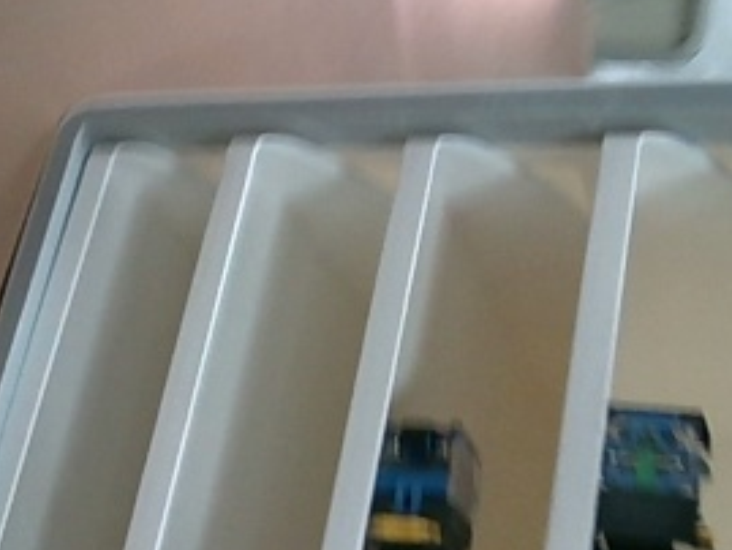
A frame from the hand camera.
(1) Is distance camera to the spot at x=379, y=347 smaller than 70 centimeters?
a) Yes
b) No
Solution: a
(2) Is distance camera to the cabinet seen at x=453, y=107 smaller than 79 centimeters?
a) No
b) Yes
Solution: b
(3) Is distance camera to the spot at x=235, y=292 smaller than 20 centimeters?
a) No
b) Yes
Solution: a
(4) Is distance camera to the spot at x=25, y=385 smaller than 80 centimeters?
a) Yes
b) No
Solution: a
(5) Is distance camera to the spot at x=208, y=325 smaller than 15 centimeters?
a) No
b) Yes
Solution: a
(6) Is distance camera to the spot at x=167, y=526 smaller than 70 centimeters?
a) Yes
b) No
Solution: a
